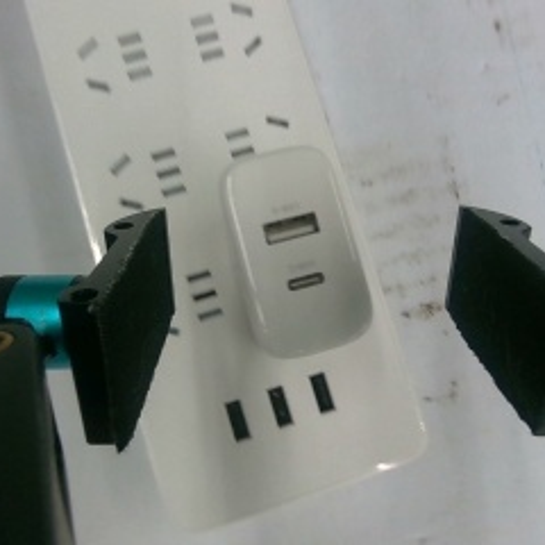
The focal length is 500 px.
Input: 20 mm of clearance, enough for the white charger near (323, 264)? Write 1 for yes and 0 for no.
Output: 0
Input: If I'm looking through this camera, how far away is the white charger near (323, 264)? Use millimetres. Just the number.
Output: 157
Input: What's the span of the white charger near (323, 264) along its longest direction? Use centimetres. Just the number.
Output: 6.5
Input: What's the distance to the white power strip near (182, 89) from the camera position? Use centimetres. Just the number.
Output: 16.6
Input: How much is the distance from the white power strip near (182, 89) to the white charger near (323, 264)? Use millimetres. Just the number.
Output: 75
